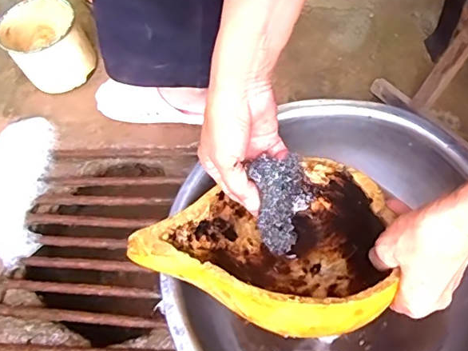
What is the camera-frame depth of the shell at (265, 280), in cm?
46.0
